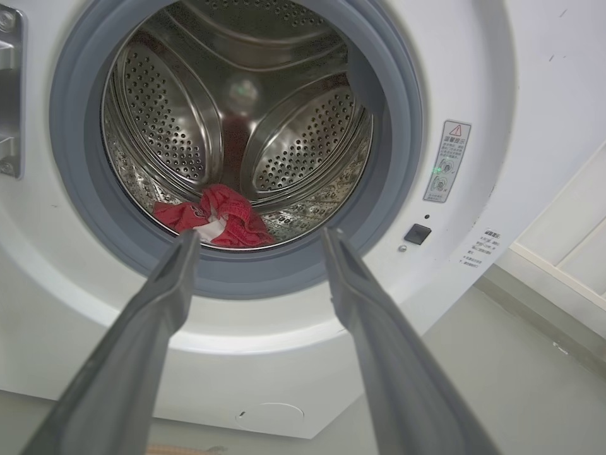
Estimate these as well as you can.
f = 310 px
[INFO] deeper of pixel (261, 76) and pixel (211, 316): Pixel (261, 76)
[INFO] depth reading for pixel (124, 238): 0.314 metres
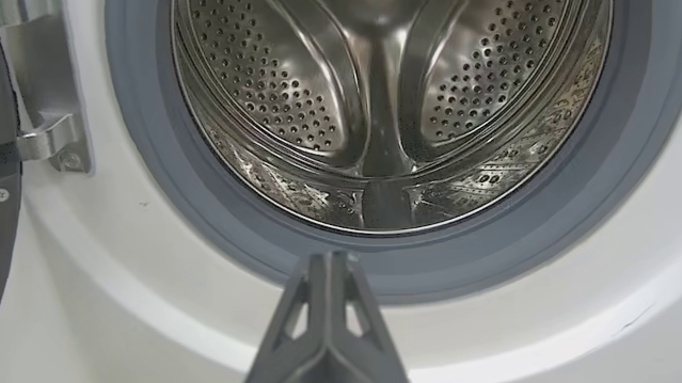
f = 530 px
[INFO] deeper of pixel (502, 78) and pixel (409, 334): Pixel (502, 78)
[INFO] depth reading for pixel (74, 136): 0.338 metres
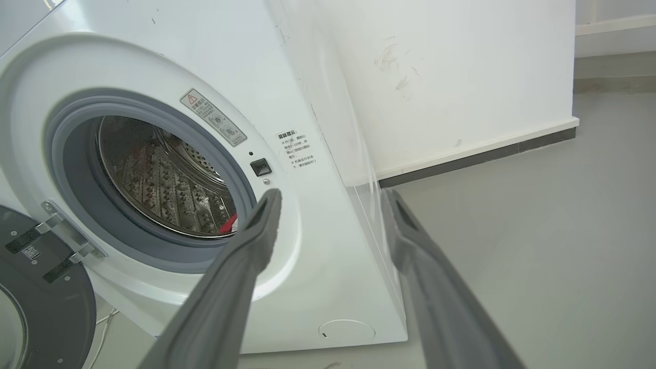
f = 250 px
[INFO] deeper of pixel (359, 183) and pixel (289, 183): Pixel (359, 183)
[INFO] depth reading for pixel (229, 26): 0.233 metres
